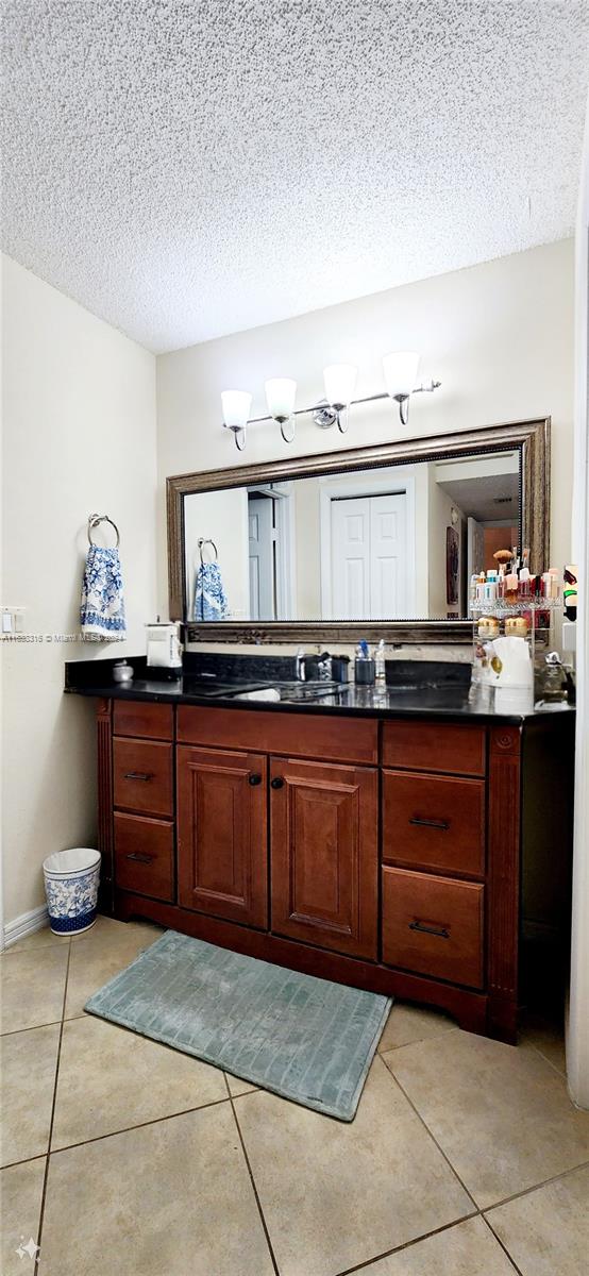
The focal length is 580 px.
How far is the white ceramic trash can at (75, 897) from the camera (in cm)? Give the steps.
Edges: (73, 848), (73, 935)
Physical size ≈ 31.2 cm
Apparent size = 935 − 848 = 87 px
Distance = focal length × physical size ÷ apparent size = 580 × 31.2 ÷ 87 = 208.0 cm
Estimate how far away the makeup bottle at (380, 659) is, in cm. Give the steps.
Edges: (380, 639), (380, 684)
Physical size ≈ 16.8 cm
Apparent size = 684 − 639 = 45 px
Distance = focal length × physical size ÷ apparent size = 580 × 16.8 ÷ 45 = 216.5 cm
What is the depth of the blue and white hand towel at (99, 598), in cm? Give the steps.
Edges: (103, 546), (103, 640)
Physical size ≈ 38.4 cm
Apparent size = 640 − 546 = 94 px
Distance = focal length × physical size ÷ apparent size = 580 × 38.4 ÷ 94 = 236.9 cm
